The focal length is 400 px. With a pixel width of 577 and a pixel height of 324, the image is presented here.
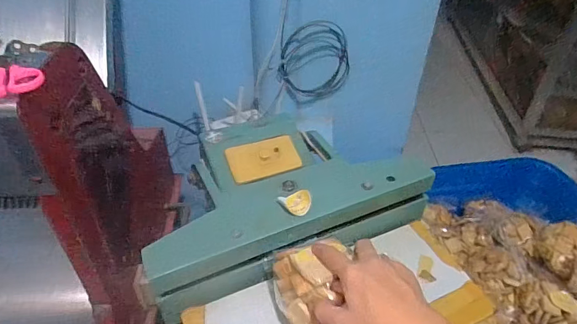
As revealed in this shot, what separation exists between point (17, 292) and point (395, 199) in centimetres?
69.6

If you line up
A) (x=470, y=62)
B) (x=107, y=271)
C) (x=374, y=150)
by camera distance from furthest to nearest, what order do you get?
(x=470, y=62) > (x=374, y=150) > (x=107, y=271)

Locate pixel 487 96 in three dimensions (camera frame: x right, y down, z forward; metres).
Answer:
(1.208, -0.396, 2.434)

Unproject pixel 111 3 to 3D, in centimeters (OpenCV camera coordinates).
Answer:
(-43.9, -39.3, 99.5)

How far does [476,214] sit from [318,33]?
0.716m

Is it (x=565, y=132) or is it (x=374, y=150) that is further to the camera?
(x=565, y=132)

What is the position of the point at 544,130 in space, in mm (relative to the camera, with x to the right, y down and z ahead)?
(1216, -150, 1906)

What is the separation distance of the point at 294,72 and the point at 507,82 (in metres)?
1.695

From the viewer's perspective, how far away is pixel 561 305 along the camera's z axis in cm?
83.6

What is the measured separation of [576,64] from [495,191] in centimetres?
87.5

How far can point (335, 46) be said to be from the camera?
1041 millimetres

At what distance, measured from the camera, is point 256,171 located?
2.160 feet

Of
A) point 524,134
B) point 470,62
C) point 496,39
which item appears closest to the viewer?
point 524,134

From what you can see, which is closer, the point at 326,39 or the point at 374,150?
the point at 326,39

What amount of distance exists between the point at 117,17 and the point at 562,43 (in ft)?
5.842

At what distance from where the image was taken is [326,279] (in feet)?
1.445

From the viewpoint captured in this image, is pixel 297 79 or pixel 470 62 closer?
pixel 297 79

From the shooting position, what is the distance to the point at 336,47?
1041mm

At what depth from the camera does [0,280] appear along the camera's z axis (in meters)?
0.737

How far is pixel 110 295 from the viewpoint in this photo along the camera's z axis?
65.9 centimetres

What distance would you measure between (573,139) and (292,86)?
1.495 metres

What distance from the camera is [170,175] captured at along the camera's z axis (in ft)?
3.385

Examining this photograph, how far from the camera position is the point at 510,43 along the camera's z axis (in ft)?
7.261
